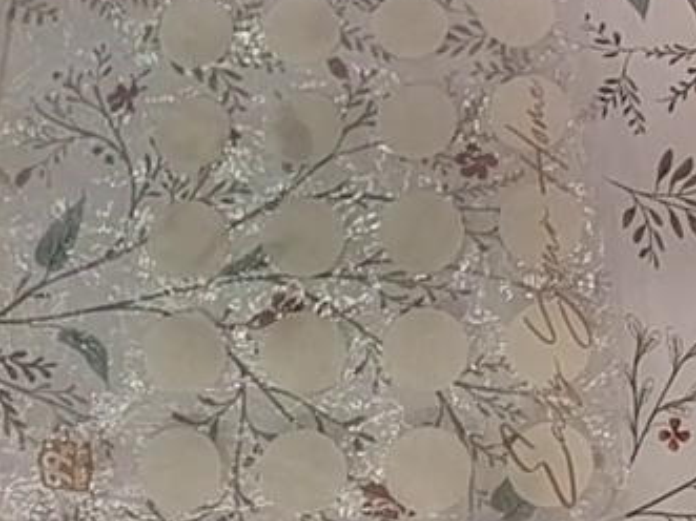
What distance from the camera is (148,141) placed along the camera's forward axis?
0.869 feet

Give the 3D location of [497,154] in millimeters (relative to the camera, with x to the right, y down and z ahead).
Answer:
(56, -39, 264)

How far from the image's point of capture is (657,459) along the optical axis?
244mm

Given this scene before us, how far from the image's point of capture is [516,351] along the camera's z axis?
251 mm

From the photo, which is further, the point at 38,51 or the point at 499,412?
the point at 38,51

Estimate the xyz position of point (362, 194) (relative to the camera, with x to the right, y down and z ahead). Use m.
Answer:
(0.005, -0.024, 0.261)

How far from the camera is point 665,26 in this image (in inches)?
10.77

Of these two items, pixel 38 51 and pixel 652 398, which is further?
pixel 38 51

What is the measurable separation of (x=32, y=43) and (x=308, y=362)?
17.6 cm

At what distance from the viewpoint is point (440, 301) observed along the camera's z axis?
25.4 cm

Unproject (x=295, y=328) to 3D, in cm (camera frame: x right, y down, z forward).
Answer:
(-1.8, 2.4, 25.1)

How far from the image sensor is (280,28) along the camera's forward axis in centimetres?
27.2

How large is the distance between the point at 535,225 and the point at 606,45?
84 millimetres

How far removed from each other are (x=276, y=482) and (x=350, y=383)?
1.71 inches

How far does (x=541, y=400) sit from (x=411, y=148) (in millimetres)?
103

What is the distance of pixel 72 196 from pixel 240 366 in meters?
0.093

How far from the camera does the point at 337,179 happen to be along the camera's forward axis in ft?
0.859

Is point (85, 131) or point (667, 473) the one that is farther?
point (85, 131)

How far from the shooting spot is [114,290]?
255mm

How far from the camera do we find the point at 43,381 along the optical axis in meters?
0.249
